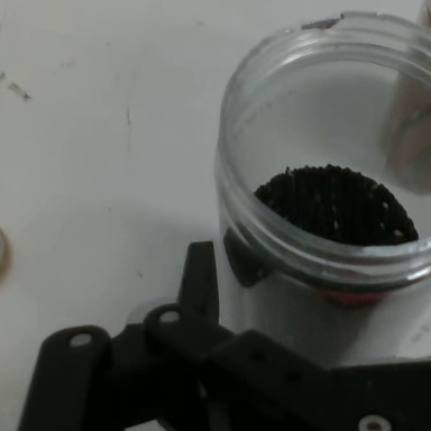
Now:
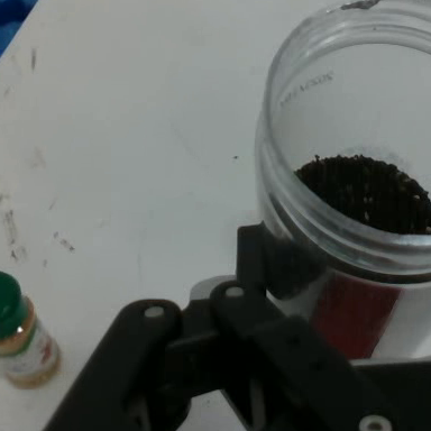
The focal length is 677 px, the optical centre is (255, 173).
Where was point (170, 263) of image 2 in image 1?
[174, 121]
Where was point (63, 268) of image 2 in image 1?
[14, 125]
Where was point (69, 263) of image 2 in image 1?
[22, 117]
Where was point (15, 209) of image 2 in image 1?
out of view
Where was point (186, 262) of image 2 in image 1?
[199, 120]
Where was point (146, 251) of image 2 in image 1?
[138, 104]
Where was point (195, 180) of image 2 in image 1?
[209, 4]
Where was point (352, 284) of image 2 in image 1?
moved
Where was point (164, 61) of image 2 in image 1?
out of view
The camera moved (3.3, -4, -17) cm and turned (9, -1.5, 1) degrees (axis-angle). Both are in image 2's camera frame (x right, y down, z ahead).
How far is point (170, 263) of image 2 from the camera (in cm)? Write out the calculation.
Same point in image 1: (174, 121)
Lens distortion: small
With the camera's turn undone = (174, 121) rotated by (-9, 1.5, -1) degrees = (192, 229)
Disparity in y = 229 - 263 = -34 px
Pixels from centre = 229 - 173 = 56 px
Depth = (focal length * move down - pixels from centre * move ahead) / disparity = (677 * (-4) - 56 * (-17)) / (-34) = (-2708 - (-952)) / (-34) = -1756 / (-34) = 51.6 cm
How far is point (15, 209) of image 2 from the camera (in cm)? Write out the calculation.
Same point in image 1: out of view, so can't triangulate
Depth by eye ≈ 55.8 cm
